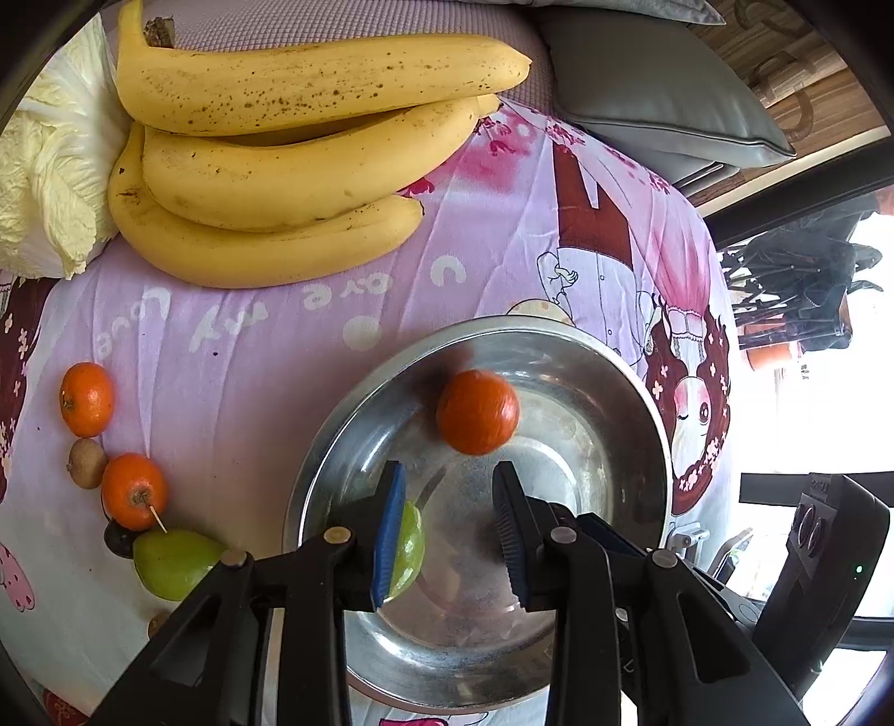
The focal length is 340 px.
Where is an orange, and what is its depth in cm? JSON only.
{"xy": [476, 406], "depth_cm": 15.4}
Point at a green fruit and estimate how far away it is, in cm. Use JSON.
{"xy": [411, 545], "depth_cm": 13.7}
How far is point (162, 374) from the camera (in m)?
0.129
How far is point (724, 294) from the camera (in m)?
0.303
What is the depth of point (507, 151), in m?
0.214
